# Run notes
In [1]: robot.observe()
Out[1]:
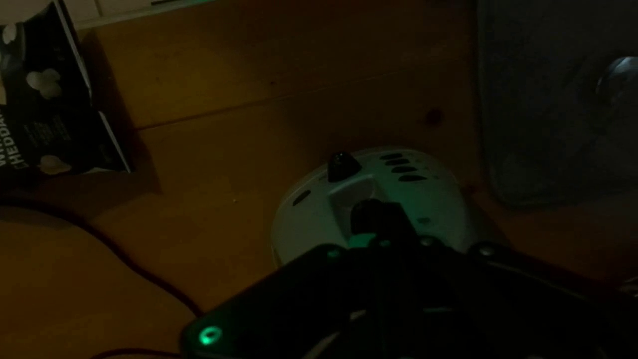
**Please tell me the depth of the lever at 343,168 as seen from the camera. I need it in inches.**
9.6 in

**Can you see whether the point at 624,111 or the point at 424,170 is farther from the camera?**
The point at 624,111

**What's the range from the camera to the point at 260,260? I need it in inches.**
13.3 in

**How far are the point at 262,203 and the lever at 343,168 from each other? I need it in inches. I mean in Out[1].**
4.2 in

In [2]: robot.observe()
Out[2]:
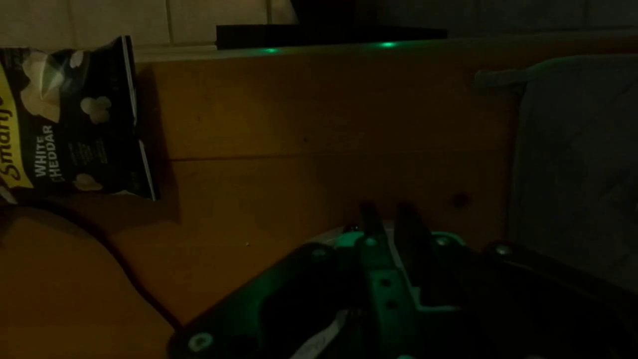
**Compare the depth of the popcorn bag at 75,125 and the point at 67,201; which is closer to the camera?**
The popcorn bag at 75,125

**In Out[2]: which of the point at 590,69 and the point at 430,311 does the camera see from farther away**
The point at 590,69

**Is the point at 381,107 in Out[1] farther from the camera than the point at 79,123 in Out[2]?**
Yes

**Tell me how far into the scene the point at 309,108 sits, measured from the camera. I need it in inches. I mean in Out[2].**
11.7 in

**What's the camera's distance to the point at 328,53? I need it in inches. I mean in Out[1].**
11.5 in

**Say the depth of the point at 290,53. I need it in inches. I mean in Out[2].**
11.4 in

